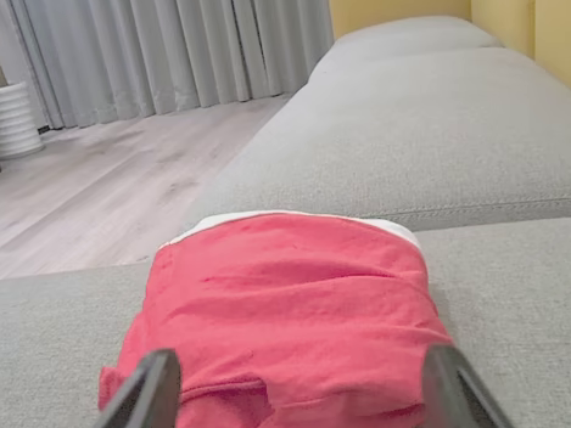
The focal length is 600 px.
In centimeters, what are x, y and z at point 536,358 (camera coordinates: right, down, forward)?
(11.7, 6.7, 27.0)

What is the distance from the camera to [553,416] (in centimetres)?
23.3

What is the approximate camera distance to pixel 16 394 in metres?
0.318

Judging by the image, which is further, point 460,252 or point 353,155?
point 353,155

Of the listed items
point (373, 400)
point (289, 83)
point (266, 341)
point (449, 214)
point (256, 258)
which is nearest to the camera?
point (373, 400)

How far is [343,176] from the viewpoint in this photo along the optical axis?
0.706 meters

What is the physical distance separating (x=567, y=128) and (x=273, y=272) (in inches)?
23.63

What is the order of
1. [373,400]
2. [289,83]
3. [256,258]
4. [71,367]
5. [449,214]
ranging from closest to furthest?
[373,400], [256,258], [71,367], [449,214], [289,83]

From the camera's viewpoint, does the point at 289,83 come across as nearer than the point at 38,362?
No

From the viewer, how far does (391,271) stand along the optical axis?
0.947 ft

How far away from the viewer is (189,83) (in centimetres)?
395.8

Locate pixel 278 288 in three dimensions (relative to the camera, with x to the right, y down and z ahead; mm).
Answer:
(-3, 35, 275)

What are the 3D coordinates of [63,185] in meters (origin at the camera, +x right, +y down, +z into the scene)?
(-0.932, -0.114, 2.593)

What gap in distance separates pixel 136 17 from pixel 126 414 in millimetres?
4066

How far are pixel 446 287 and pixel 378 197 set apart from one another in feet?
1.031

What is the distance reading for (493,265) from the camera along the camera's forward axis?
0.376 m

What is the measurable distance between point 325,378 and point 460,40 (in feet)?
5.735

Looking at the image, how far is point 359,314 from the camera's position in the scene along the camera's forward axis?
25.8 cm

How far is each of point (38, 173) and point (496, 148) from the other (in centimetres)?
263.8

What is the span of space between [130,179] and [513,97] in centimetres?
179.5

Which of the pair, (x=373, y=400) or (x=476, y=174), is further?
(x=476, y=174)

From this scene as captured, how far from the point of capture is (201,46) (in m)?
3.866

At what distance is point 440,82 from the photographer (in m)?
1.145
